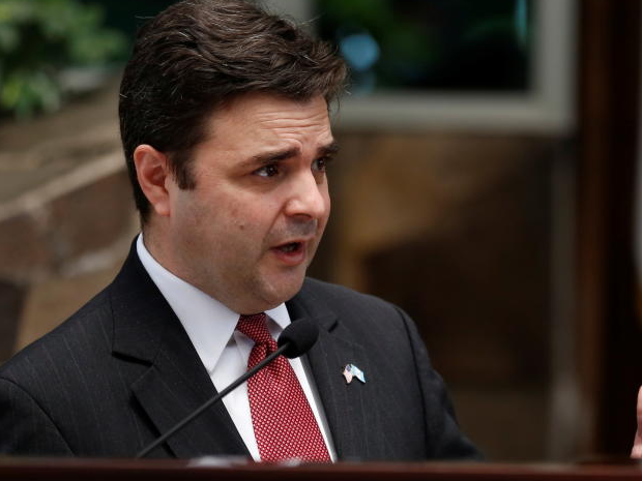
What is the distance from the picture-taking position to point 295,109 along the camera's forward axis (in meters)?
4.36

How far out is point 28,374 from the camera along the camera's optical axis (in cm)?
423

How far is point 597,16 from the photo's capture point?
8810mm

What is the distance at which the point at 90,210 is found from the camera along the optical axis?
827cm

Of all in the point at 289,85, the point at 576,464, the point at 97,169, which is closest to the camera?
the point at 576,464

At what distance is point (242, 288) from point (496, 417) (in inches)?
200

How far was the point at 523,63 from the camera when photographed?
388 inches

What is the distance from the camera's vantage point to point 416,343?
16.7ft

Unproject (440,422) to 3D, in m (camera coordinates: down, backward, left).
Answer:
(0.27, -4.90, -0.18)

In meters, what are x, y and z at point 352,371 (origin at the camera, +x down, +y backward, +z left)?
(0.19, -4.68, -0.04)

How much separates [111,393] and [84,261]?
3.98 meters

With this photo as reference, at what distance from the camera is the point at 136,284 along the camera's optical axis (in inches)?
180

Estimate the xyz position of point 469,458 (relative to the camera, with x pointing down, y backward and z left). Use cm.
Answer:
(32, -487, -22)

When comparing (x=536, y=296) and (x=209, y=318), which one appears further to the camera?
(x=536, y=296)

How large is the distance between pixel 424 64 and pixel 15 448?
18.8 ft

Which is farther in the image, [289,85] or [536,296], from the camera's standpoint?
[536,296]

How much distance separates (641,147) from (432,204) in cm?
105

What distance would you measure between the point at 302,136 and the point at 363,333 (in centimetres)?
66

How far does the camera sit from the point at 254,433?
4285mm

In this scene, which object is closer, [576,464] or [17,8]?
[576,464]

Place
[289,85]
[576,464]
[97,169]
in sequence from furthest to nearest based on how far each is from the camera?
[97,169]
[289,85]
[576,464]

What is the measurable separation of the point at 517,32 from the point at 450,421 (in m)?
5.02

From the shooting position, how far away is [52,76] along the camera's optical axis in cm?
946
